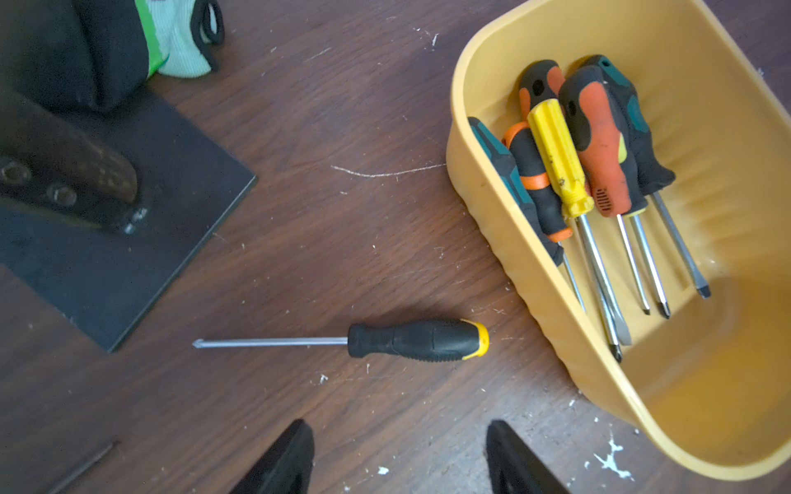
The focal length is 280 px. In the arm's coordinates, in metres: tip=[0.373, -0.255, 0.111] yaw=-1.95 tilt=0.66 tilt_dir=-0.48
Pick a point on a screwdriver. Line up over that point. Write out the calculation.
Screwdriver: at (429, 340)
Where the gripper would land: (385, 375)
Error right in the picture ≈ 0.025 m
Error up in the picture ≈ 0.022 m
Picture right, in the arm's axes = (cos(yaw), sin(yaw)) = (cos(-1.95), sin(-1.95)) = (-0.370, -0.929)
Picture up, in the arm's axes = (-sin(yaw), cos(yaw)) = (0.929, -0.370)
Move = error right × picture right + error up × picture up = 0.025 × (-0.370, -0.929) + 0.022 × (0.929, -0.370) = (0.011, -0.031) m
New position = tip + move = (0.373, -0.255) + (0.011, -0.031) = (0.384, -0.286) m
Distance to move = √(0.011² + (-0.031)²) = 0.033 m
Lined up before moving (within 0.02 m)? 0.033 ≥ 0.02, so no
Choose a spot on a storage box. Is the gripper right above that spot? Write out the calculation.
Storage box: at (698, 386)
Where the gripper would land: (385, 375)
Error right in the picture ≈ 0.201 m
Error up in the picture ≈ -0.006 m
Picture right, in the arm's axes = (cos(yaw), sin(yaw)) = (cos(-1.95), sin(-1.95)) = (-0.370, -0.929)
Picture up, in the arm's axes = (-sin(yaw), cos(yaw)) = (0.929, -0.370)
Move = error right × picture right + error up × picture up = 0.201 × (-0.370, -0.929) + (-0.006) × (0.929, -0.370) = (-0.080, -0.185) m
New position = tip + move = (0.373, -0.255) + (-0.080, -0.185) = (0.293, -0.440) m
Distance to move = √((-0.080)² + (-0.185)²) = 0.202 m
Lined up (within 0.02 m)? 0.202 ≥ 0.02, so no
